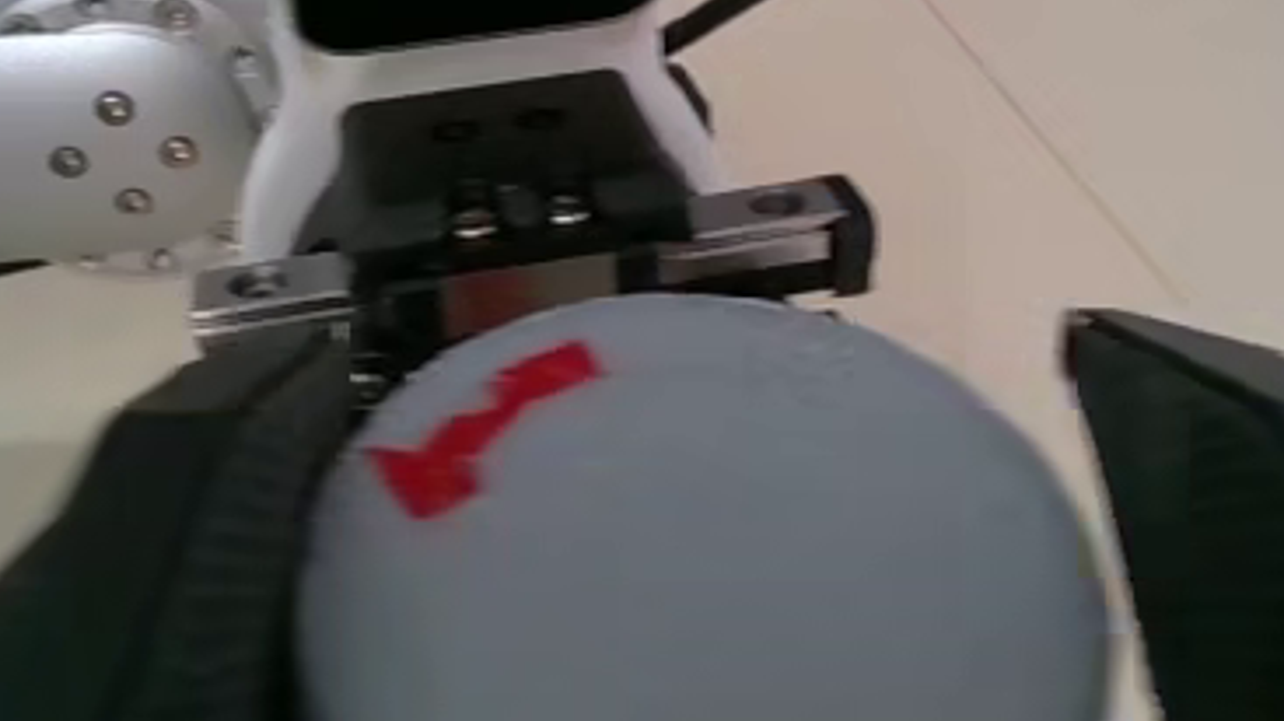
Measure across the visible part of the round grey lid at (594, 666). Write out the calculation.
Actual span ≈ 4.4 cm
Edge pixels: (306, 666), (1103, 666)
Span in pixels = 1103 - 306 = 797 px
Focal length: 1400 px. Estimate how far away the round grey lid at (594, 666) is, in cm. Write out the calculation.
Depth = focal length * actual span / span in pixels = 1400 * 4.4 / 797 = 7.7 cm
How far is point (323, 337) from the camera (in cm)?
9.6
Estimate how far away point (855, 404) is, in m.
0.089
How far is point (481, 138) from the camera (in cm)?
15.3
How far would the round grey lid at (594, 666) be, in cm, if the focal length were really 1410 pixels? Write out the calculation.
Depth = focal length * actual span / span in pixels = 1410 * 4.4 / 797 = 7.8 cm
